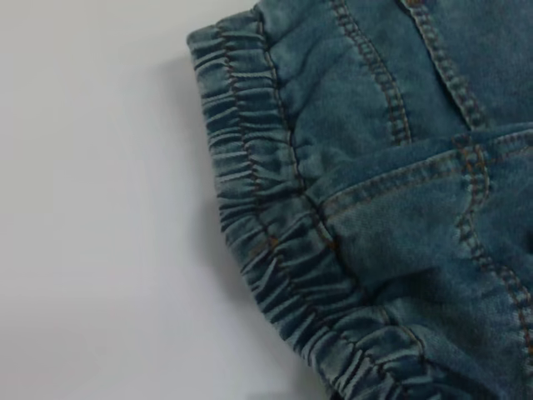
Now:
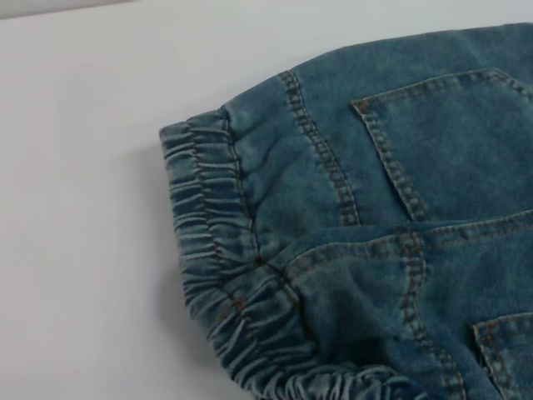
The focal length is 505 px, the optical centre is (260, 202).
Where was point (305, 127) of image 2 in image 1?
[346, 27]
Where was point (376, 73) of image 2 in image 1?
out of view
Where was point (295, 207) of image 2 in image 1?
[338, 114]
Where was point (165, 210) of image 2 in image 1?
[198, 127]
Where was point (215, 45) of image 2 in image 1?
out of view
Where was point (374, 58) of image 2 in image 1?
out of view
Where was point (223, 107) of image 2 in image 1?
[256, 7]
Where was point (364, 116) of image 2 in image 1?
[413, 10]
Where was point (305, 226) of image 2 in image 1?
[349, 134]
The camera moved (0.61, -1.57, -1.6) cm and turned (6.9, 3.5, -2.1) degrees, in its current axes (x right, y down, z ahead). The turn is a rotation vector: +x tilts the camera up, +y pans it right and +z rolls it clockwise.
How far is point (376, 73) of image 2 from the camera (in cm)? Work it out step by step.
Same point in image 1: out of view, so can't triangulate
Estimated depth ≈ 35.6 cm
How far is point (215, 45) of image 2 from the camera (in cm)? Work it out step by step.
Same point in image 1: out of view, so can't triangulate
Estimated depth ≈ 37.5 cm
